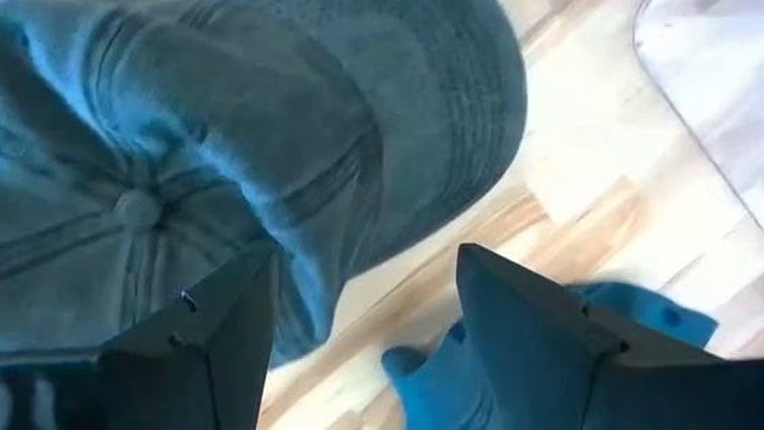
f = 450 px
hmm, the denim hat... left of my hand or right?

Left, as far as I can tell.

Going 3 cm along the direction the fingers point: short of the denim hat still?

yes

Based on the wrist camera, what up or down move of the end effector aligns it with the denim hat?

Should be 2.2 cm up.

